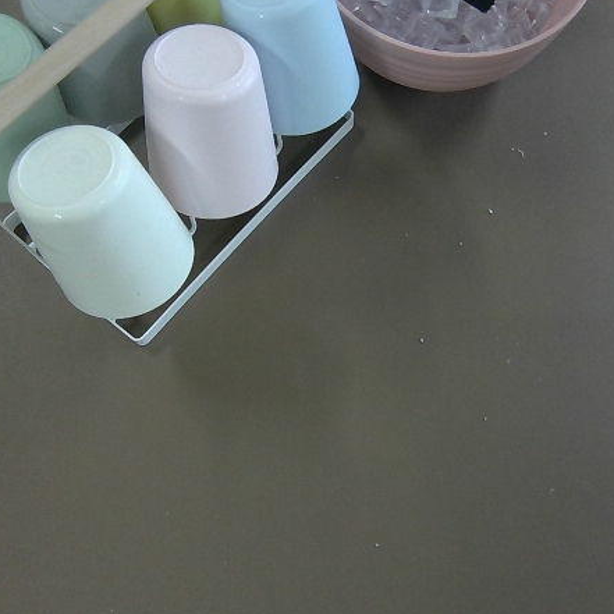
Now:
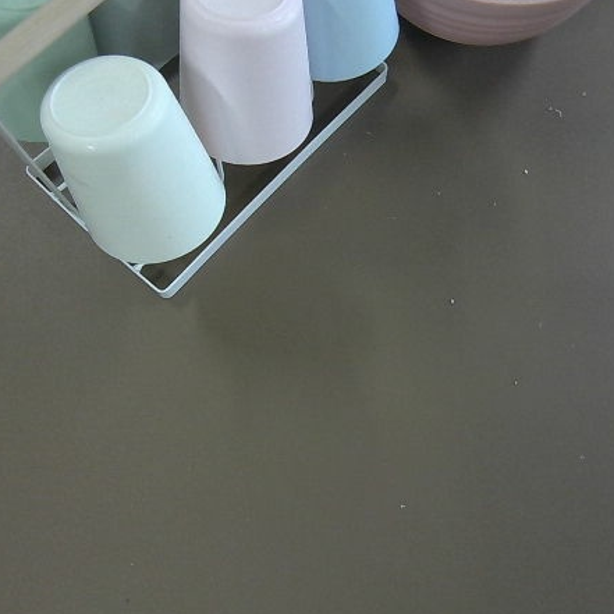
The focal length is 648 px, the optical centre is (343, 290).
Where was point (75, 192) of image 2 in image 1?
[45, 255]
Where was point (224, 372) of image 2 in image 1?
[200, 418]
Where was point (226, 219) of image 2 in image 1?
[195, 270]
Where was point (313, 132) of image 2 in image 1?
[281, 181]
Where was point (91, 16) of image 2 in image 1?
[59, 85]
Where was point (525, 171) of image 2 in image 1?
[490, 211]
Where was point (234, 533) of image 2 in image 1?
[212, 578]
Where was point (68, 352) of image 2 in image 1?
[47, 403]
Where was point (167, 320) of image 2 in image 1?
[143, 368]
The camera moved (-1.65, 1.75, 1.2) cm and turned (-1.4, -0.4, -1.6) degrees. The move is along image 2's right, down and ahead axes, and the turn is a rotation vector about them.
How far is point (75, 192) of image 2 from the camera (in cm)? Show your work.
Same point in image 1: (45, 255)
Lens distortion: small
With the camera's turn undone = (45, 255) rotated by (1.4, 0.4, 1.6) degrees = (51, 231)
Disparity in y = 231 − 192 = 39 px
Pixels from centre = 231 − 290 = -59 px
Depth = (focal length × move down − pixels from centre × move ahead) ÷ disparity = (648 × 1.75 − (-59) × 1.2) ÷ 39 = (1134 − (-70.8)) ÷ 39 = 1204.8 ÷ 39 = 30.9 cm
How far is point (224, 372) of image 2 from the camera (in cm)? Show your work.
Same point in image 1: (200, 418)
Lens distortion: small
With the camera's turn undone = (200, 418) rotated by (1.4, 0.4, 1.6) degrees = (202, 397)
Disparity in y = 397 − 372 = 25 px
Pixels from centre = 397 − 290 = 107 px
Depth = (focal length × move down − pixels from centre × move ahead) ÷ disparity = (648 × 1.75 − 107 × 1.2) ÷ 25 = (1134 − 128.4) ÷ 25 = 1005.6 ÷ 25 = 40.2 cm
